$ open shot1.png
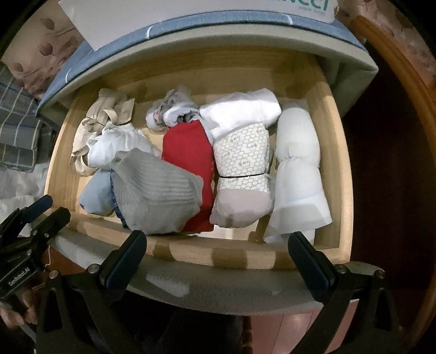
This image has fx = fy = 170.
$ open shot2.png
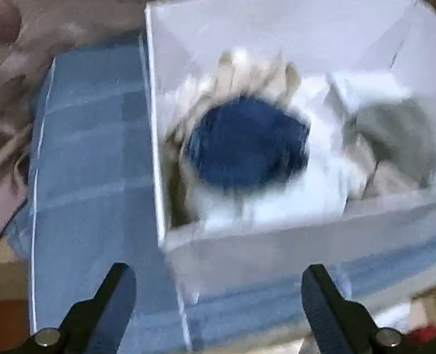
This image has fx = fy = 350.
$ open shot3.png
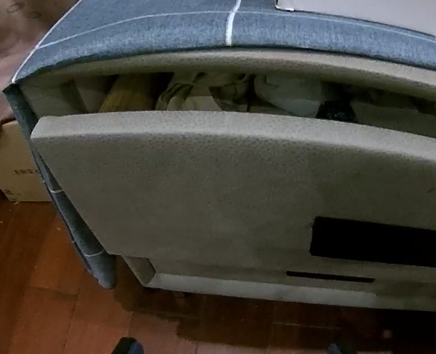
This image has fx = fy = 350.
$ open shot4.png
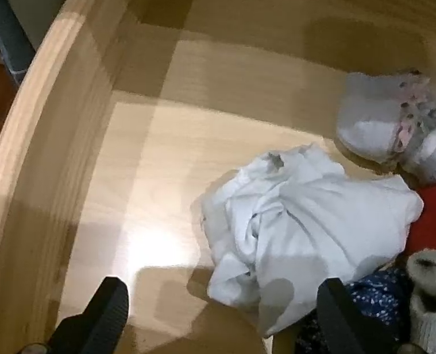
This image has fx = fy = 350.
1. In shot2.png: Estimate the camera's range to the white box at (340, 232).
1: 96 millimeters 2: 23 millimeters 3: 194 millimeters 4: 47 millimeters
3
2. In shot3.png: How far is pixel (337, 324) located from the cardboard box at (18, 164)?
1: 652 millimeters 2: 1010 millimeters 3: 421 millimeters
1
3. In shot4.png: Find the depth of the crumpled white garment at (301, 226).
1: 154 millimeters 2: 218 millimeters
1
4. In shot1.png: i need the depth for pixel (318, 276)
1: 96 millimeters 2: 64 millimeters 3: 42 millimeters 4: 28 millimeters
2
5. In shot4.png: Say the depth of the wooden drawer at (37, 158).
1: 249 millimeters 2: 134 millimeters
2
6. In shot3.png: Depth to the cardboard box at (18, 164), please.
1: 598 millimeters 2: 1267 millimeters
1
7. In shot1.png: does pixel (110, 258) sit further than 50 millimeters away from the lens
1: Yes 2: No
1
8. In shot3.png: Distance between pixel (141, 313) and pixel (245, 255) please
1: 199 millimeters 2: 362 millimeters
2
